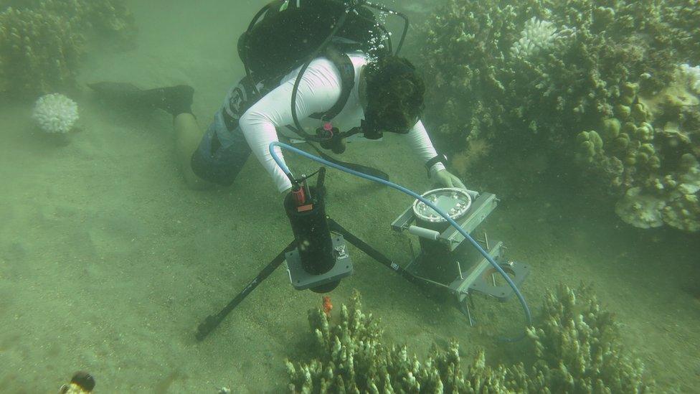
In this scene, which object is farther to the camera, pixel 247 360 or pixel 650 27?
pixel 650 27

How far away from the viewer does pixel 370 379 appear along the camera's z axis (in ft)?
8.77

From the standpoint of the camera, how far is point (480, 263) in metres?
3.17

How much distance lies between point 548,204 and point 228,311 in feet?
13.5

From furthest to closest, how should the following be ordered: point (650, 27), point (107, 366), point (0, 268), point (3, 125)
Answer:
1. point (3, 125)
2. point (650, 27)
3. point (0, 268)
4. point (107, 366)

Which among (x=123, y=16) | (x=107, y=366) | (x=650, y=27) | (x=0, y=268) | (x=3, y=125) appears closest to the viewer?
(x=107, y=366)

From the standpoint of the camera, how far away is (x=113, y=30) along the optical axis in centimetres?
979

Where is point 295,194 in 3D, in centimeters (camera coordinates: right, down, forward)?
(-32, -1, 208)

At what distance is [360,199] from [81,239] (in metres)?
3.46

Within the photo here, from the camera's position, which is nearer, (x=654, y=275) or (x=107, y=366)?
(x=107, y=366)

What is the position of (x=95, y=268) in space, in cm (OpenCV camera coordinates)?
(-283, 79, 386)

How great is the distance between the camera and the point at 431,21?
671cm

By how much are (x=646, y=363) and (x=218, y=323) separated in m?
4.08

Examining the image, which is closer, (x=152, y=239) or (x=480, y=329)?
(x=480, y=329)

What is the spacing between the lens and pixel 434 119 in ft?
18.7

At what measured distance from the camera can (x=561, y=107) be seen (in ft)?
14.0

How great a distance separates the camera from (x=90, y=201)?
184 inches

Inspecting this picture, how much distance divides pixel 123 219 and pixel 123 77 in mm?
5451

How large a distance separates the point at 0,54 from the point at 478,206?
8737 millimetres

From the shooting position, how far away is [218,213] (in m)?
4.68

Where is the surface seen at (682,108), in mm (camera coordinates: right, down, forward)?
(3752, -996, 3932)

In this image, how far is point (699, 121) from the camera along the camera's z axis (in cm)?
386

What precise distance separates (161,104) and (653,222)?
731cm
